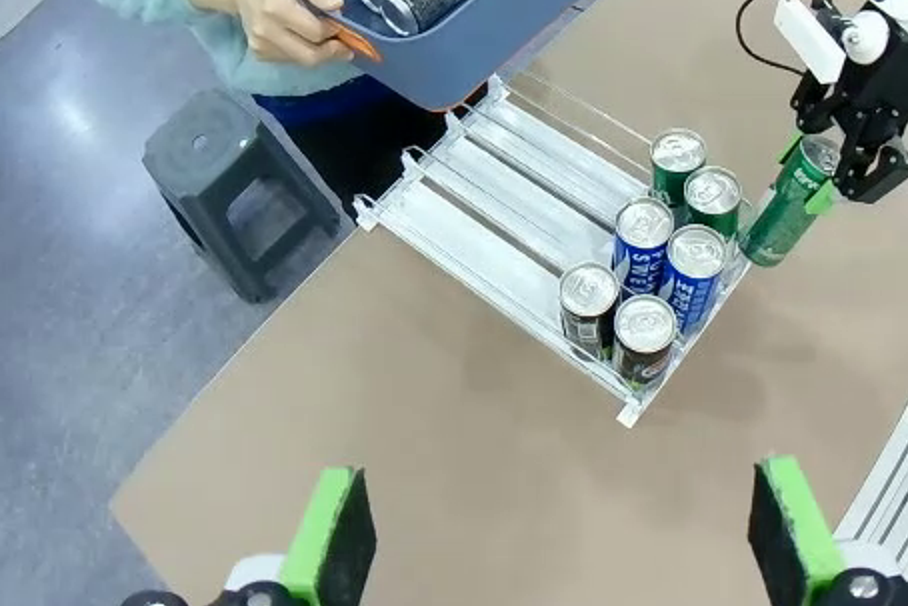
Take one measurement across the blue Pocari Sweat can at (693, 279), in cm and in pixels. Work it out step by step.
Real size ≈ 4.6 cm
Edges: (665, 272), (718, 285)
Size in pixels = √((718 - 665)² + (285 - 272)²) = 55 px
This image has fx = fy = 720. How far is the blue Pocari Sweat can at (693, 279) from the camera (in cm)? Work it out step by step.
Depth = focal length × real size / size in pixels = 720 × 4.6 / 55 = 60.2 cm
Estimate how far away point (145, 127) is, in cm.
206.4
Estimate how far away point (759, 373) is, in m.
0.695
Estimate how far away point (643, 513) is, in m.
0.637
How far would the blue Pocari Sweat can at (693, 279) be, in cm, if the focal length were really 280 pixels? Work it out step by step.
Depth = focal length × real size / size in pixels = 280 × 4.6 / 55 = 23.4 cm
